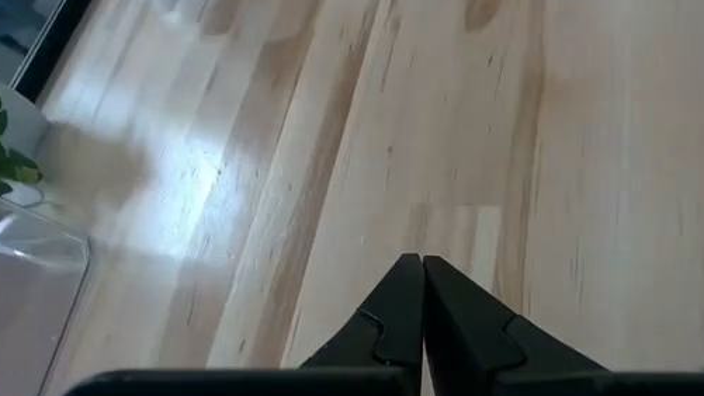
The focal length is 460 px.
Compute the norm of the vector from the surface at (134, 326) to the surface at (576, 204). 24.4 centimetres
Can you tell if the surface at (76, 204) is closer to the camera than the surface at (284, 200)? nope
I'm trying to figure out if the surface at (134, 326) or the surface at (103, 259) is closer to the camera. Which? the surface at (134, 326)
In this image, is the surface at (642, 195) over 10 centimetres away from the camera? yep
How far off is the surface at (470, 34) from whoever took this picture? 23.1 centimetres
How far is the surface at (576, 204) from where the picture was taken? 16.8 centimetres
